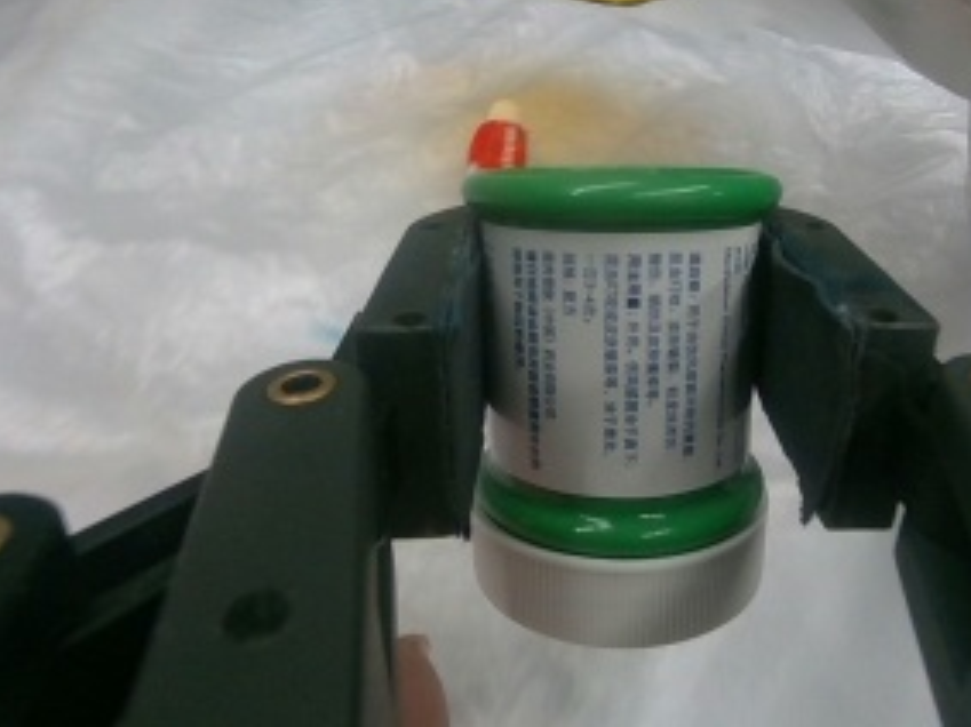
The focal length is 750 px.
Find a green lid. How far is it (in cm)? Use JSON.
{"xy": [609, 200], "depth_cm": 7.3}
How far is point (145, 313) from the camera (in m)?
0.232
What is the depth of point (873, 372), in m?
0.064
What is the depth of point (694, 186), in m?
0.074
